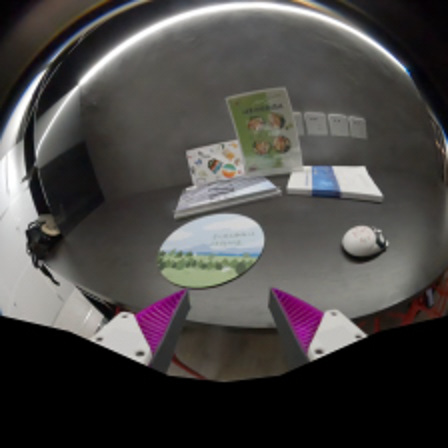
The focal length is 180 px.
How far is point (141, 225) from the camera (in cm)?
50.8
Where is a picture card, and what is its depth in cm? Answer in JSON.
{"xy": [261, 121], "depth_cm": 50.7}
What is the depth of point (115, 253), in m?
0.397
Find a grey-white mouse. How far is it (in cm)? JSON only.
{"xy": [363, 241], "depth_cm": 20.7}
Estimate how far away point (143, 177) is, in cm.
80.0
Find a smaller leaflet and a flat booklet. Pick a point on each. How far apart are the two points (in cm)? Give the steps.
Smaller leaflet: at (217, 163), depth: about 65.6 cm
Flat booklet: at (225, 197), depth: about 50.7 cm
Gap in the image plane: about 16.2 cm
Depth gap = 65.6 - 50.7 = 14.9 cm
Straight-line distance = sqrt(gap in the image plane^2 + depth gap^2) = sqrt(16.2^2 + 14.9^2) = 22.0 cm
